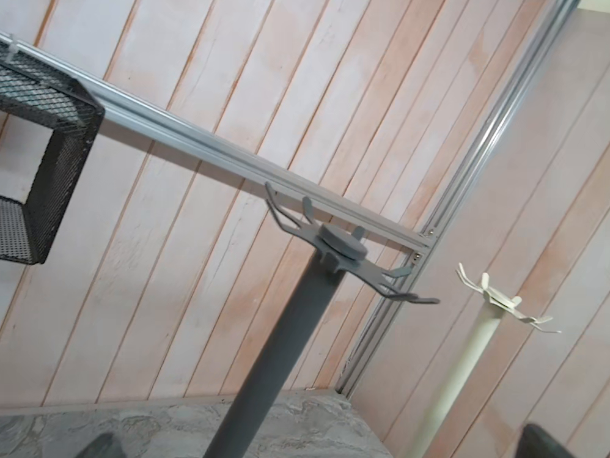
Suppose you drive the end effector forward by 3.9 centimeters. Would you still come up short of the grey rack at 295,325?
yes
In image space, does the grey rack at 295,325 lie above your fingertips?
Yes.
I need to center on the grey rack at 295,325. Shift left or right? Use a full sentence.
The side of the gripper that the grey rack at 295,325 is on is the left.
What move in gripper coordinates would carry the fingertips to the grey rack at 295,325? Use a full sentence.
It's 1.2 centimeters to the left, 4.5 centimeters down and 8.9 centimeters forward.
